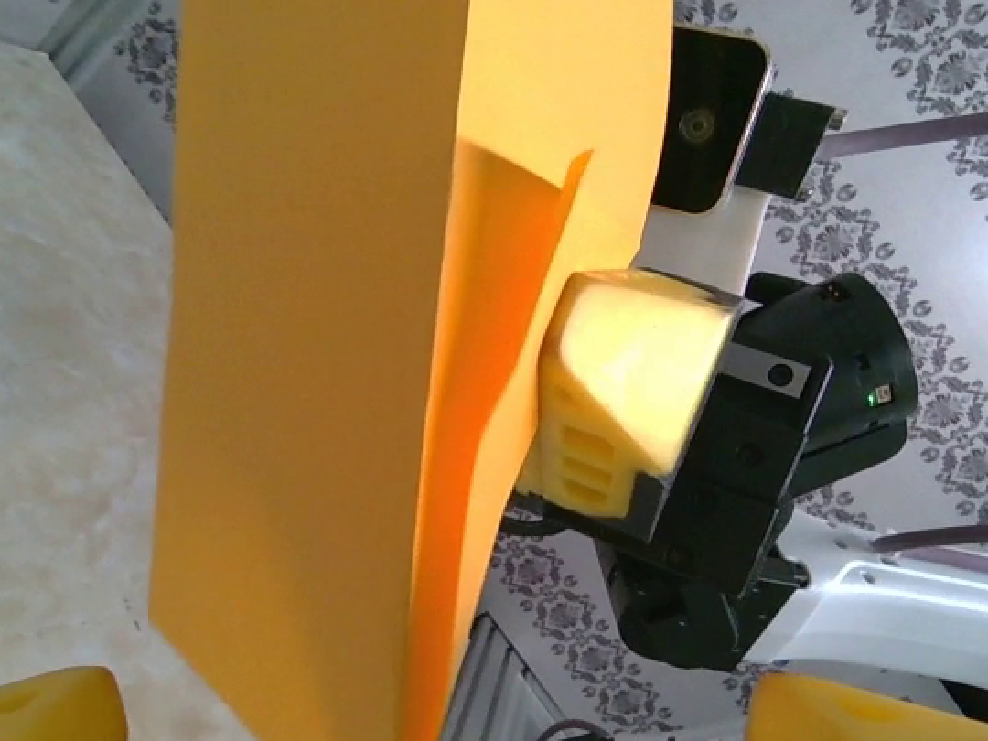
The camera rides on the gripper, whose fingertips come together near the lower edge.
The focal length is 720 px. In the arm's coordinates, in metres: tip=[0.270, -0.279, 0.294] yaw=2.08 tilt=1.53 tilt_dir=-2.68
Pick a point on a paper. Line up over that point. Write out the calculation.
Paper: at (304, 593)
Where the gripper would land: (418, 717)
Offset right in the image ≈ -0.016 m
Offset up in the image ≈ 0.017 m
Image right, in the arm's axes = (cos(yaw), sin(yaw)) = (cos(2.08), sin(2.08)) = (-0.487, 0.873)
Image up, in the arm's axes = (-sin(yaw), cos(yaw)) = (-0.873, -0.487)
Move = offset right × image right + offset up × image up = -0.016 × (-0.487, 0.873) + 0.017 × (-0.873, -0.487) = (-0.007, -0.022) m
Target = tip + move = (0.270, -0.279) + (-0.007, -0.022) = (0.263, -0.301) m
Length of the move = √((-0.007)² + (-0.022)²) = 0.023 m
Lined up before the move (within 0.02 m)? 0.023 ≥ 0.02, so no
